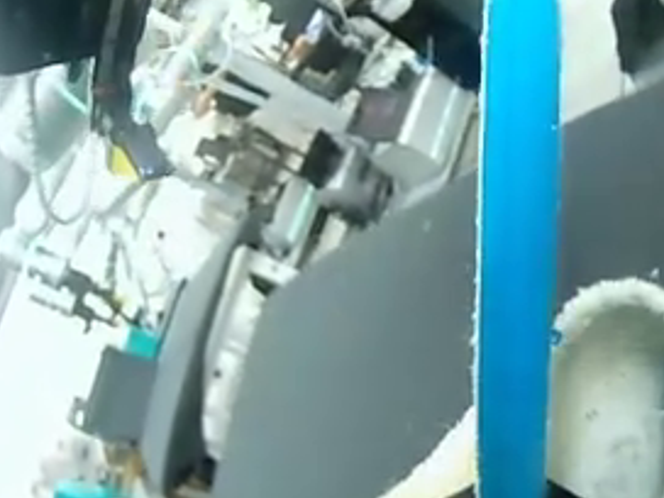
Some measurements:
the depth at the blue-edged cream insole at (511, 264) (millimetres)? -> Somewhere near 67 millimetres.
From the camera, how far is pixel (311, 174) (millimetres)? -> Maybe 2416 millimetres.
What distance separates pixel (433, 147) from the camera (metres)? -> It's 1.903 metres away.
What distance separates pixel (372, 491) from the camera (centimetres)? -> Close to 25.8 centimetres.
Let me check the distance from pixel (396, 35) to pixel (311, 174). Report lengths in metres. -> Looks like 0.745 metres.
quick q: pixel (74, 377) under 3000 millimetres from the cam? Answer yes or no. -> no
